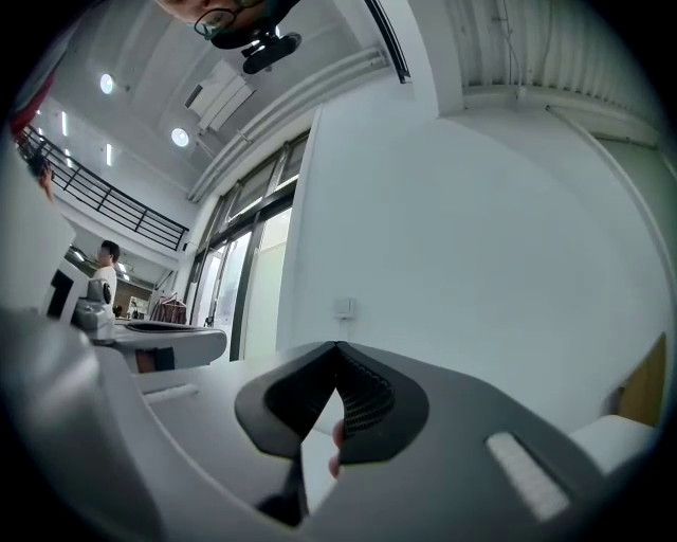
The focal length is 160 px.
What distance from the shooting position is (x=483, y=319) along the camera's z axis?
1.278ft

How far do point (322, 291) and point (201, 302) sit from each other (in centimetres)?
283.4

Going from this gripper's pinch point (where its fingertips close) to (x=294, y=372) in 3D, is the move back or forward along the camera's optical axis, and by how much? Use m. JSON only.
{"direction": "back", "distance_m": 0.037}

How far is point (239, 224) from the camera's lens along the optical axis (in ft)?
6.801

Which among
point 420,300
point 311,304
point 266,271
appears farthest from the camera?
point 266,271

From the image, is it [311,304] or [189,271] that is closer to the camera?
[311,304]

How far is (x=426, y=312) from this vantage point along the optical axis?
0.489 metres

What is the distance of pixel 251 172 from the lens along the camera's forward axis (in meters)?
3.268

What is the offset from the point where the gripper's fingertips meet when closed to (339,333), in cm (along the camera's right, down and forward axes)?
(0.7, 22.5, 50.3)

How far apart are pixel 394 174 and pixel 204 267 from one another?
332.3 centimetres

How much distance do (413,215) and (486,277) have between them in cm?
37.5

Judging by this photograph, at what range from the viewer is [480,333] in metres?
0.380

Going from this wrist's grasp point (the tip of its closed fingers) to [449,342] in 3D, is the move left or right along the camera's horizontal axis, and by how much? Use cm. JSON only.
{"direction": "right", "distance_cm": 35.7}

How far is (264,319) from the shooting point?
4.329 feet

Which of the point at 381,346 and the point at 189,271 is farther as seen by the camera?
the point at 189,271

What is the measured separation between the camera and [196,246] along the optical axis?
3185 millimetres

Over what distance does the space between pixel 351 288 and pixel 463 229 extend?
1.656 ft

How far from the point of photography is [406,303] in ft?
1.750

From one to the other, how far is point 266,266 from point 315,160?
1115 mm

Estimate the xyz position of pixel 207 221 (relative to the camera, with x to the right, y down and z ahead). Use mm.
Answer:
(-3539, -1154, 3522)

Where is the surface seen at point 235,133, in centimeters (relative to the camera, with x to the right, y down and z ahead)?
(-253.5, -319.6, 283.1)

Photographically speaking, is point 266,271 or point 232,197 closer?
point 266,271

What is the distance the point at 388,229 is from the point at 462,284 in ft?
1.198

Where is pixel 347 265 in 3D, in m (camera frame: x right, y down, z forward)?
(0.037, 0.003, 0.703)

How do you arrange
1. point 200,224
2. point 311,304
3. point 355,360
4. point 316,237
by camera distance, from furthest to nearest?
1. point 200,224
2. point 316,237
3. point 311,304
4. point 355,360

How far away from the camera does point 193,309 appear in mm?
2168

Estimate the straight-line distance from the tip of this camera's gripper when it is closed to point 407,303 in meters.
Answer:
0.500
